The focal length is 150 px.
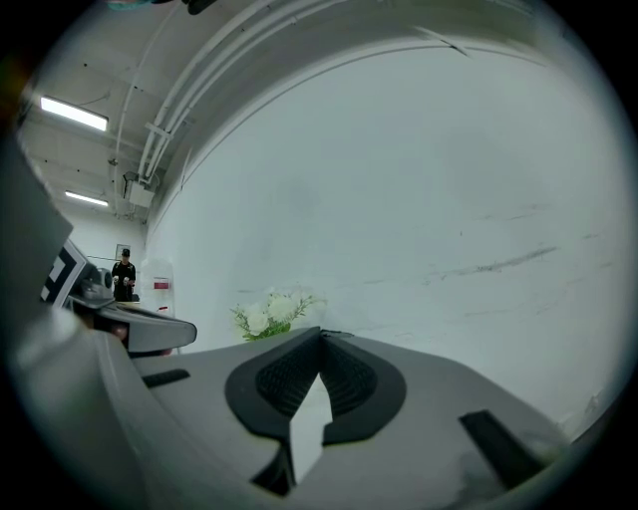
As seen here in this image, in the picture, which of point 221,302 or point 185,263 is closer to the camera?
point 221,302

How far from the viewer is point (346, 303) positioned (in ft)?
1.273

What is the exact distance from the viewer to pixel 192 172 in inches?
48.64

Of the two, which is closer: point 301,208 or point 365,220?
point 365,220

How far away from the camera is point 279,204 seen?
53.7cm

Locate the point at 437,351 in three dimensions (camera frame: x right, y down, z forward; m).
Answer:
(0.286, 0.238, 0.273)

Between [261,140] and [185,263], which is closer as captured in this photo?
[261,140]

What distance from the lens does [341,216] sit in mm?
425

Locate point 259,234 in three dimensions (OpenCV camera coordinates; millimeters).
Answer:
(-235, -75, 562)

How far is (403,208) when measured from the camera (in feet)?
1.177

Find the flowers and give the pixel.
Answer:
(271, 313)

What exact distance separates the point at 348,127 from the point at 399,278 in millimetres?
566

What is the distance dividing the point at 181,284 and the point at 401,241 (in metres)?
1.466

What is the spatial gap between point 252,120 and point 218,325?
4.394 feet

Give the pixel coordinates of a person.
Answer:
(124, 275)

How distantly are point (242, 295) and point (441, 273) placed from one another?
0.674m

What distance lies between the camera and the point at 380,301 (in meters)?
0.351

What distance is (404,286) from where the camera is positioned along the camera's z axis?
332mm

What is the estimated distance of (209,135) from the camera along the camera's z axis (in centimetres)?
115.9
